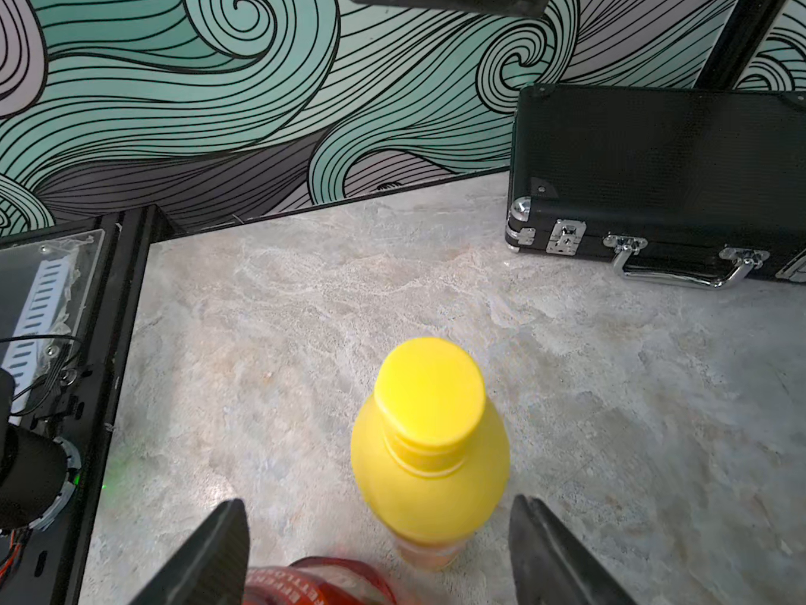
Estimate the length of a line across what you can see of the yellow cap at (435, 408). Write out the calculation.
True size ≈ 2.6 cm
Edges: (377, 380), (475, 428)
Size in the image = √((475 − 377)² + (428 − 380)²) = 109 px
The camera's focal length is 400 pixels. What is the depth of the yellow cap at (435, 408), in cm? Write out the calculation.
Distance from the camera = focal length × true size / size in the image = 400 × 2.6 / 109 = 9.5 cm
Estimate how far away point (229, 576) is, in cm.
8.3
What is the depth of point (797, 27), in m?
0.426
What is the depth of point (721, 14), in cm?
45.7
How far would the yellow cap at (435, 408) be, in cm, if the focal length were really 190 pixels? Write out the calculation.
Distance from the camera = focal length × true size / size in the image = 190 × 2.6 / 109 = 4.5 cm
